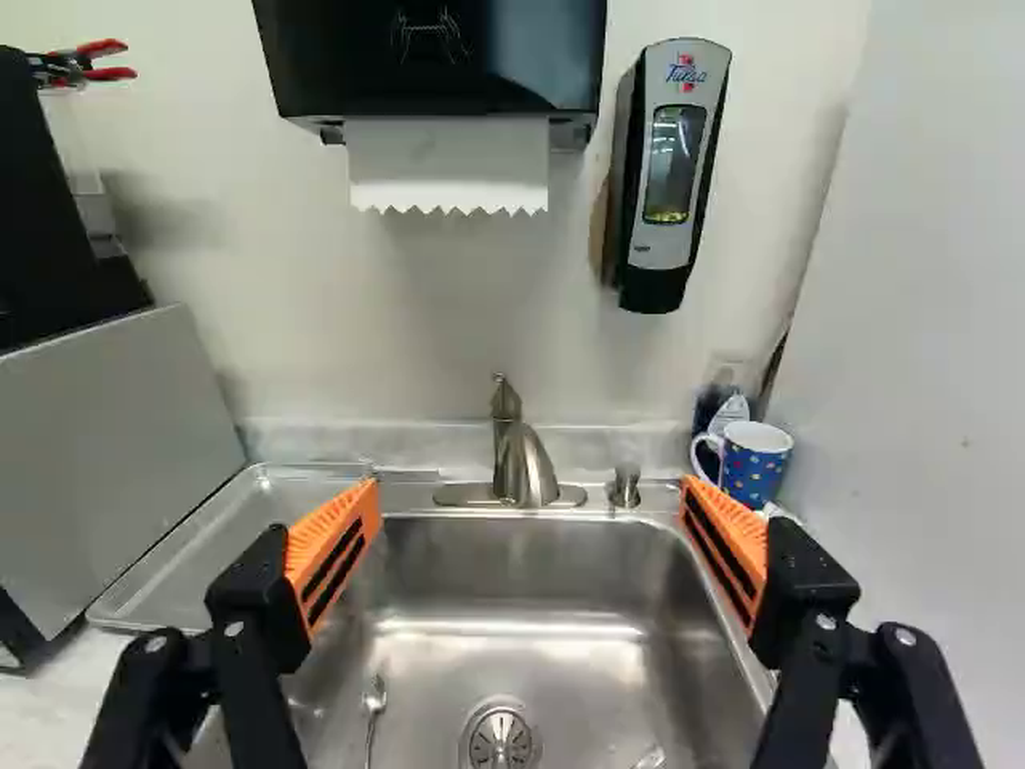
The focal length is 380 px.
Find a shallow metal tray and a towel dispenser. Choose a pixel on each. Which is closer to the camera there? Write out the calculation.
Shallow metal tray: pixel (157, 593), depth ≈ 48.3 cm
Towel dispenser: pixel (343, 56), depth ≈ 31.4 cm
Compare the depths: 31.4 < 48.3
Closer to the camera: towel dispenser
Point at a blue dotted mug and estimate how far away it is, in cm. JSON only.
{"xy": [756, 449], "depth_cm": 53.0}
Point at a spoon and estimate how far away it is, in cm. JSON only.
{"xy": [375, 697], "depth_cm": 56.3}
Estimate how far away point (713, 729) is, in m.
0.46
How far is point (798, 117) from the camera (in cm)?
49.5
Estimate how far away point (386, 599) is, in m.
0.65
